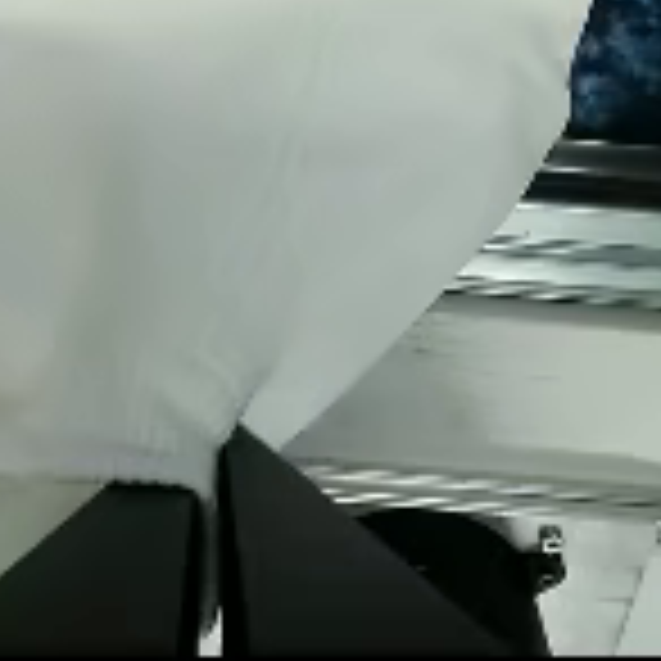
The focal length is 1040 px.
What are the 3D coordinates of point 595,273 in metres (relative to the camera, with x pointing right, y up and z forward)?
(0.099, 0.021, 0.405)

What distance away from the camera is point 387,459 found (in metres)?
0.444

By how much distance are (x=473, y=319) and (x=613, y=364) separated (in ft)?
0.196

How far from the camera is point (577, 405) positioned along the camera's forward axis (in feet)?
1.426

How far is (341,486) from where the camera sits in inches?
17.65

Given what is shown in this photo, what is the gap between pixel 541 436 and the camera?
44.1 centimetres

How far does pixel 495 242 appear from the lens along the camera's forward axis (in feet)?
1.303

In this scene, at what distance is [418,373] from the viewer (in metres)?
0.425

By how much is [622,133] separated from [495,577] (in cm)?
18.5

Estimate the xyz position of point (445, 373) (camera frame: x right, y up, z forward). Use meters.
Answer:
(0.046, -0.017, 0.425)

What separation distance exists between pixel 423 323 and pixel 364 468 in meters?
0.073

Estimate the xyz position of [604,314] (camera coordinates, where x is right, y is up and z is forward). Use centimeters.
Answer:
(10.4, 0.6, 41.4)

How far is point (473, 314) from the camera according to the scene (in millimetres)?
412

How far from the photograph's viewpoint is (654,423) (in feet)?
1.443

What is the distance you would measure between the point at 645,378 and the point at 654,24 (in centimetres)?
14.1

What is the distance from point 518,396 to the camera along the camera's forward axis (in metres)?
0.431

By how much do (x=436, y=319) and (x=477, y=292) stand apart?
1.9 cm

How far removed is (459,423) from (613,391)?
0.061 meters
